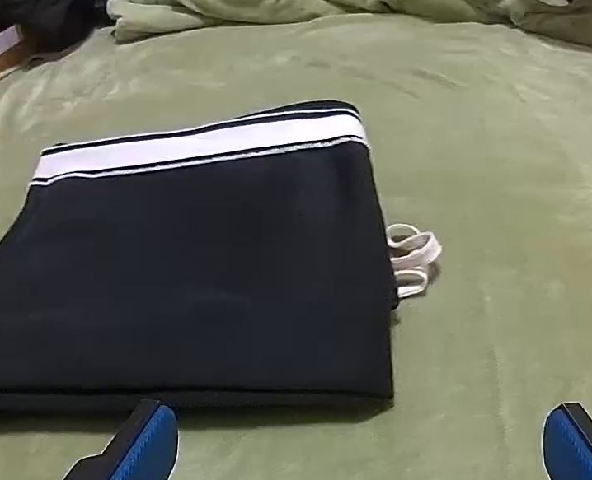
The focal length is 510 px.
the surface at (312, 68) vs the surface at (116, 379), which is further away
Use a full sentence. Depth comparison of the surface at (312, 68) and the surface at (116, 379): the farther is the surface at (312, 68).
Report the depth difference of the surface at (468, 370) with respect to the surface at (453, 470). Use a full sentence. Subtracting the depth of the surface at (453, 470) from that of the surface at (468, 370) gives 4.5 centimetres.
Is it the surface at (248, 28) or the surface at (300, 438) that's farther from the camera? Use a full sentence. Between the surface at (248, 28) and the surface at (300, 438), the one lying at greater depth is the surface at (248, 28).
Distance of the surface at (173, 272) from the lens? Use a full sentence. The camera depth at the surface at (173, 272) is 31.4 centimetres.
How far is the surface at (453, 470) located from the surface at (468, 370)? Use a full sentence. Measured point to point, the surface at (453, 470) and the surface at (468, 370) are 6.5 centimetres apart.
